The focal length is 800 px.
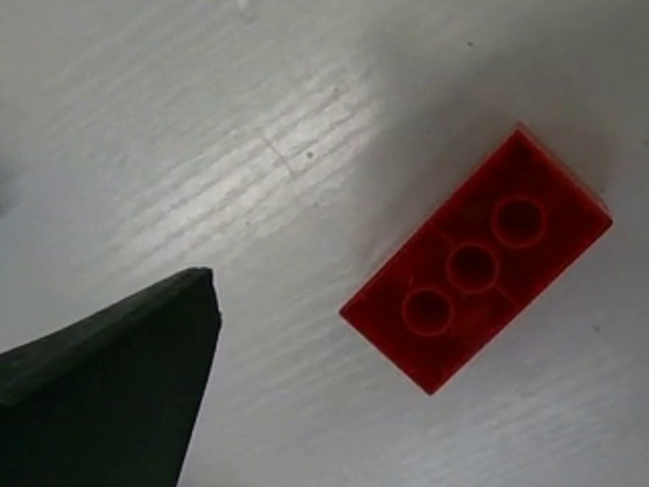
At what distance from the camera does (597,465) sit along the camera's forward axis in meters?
0.218

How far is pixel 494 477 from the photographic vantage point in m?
0.227

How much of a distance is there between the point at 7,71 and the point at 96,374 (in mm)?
146

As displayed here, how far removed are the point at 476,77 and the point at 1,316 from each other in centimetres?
15.6

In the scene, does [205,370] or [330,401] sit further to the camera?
[330,401]

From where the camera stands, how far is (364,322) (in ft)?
0.659

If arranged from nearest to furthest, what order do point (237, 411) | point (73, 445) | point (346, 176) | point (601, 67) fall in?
point (73, 445) → point (601, 67) → point (346, 176) → point (237, 411)

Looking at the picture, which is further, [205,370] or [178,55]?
[178,55]

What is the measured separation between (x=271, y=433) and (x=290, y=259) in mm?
54

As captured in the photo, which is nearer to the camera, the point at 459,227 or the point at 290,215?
the point at 459,227

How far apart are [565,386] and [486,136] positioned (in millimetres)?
73

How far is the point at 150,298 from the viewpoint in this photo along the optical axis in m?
0.135

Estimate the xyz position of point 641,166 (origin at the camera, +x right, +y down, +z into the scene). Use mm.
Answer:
(81, -19, 192)

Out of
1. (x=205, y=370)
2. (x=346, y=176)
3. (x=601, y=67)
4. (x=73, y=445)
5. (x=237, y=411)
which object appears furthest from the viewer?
(x=237, y=411)

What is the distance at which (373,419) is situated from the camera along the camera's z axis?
9.10 inches

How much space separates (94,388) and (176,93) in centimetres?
12.3

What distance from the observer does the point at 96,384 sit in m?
0.112

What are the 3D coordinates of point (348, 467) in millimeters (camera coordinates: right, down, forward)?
(8, 65, 238)

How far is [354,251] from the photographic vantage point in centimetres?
21.8

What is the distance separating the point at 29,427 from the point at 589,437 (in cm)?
16.3

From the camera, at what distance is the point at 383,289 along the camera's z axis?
19.8 cm

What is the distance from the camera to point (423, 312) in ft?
0.649

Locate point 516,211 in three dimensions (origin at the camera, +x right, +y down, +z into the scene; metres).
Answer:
(0.046, -0.008, 0.186)
